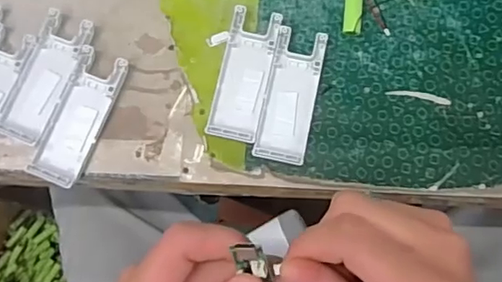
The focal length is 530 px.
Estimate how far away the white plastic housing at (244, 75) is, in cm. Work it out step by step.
Opposite edges: (243, 5), (214, 136)
Real size ≈ 10.5 cm
Size in pixels = sqrt((243 - 214)^2 + (136 - 5)^2) = 134 px
Distance from the camera = focal length * real size / size in pixels = 530 * 10.5 / 134 = 41.5 cm
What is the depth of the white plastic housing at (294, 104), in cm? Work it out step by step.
Opposite edges: (291, 28), (265, 159)
Real size ≈ 10.5 cm
Size in pixels = sqrt((291 - 265)^2 + (159 - 28)^2) = 134 px
Distance from the camera = focal length * real size / size in pixels = 530 * 10.5 / 134 = 41.5 cm
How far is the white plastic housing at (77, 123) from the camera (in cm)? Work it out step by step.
Opposite edges: (118, 58), (57, 186)
Real size ≈ 11.0 cm
Size in pixels = sqrt((118 - 57)^2 + (186 - 58)^2) = 142 px
Distance from the camera = focal length * real size / size in pixels = 530 * 11.0 / 142 = 41.1 cm
